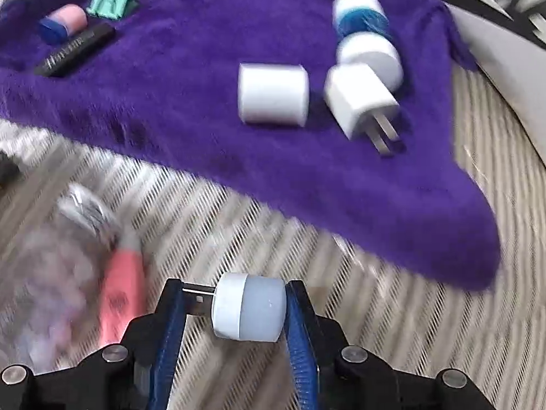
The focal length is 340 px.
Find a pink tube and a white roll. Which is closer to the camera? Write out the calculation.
Pink tube: pixel (122, 297), depth ≈ 12.5 cm
White roll: pixel (272, 95), depth ≈ 15.3 cm
Compare the depths: 12.5 < 15.3
Closer to the camera: pink tube
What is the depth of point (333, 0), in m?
0.23
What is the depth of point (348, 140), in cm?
16.5
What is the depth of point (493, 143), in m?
0.17
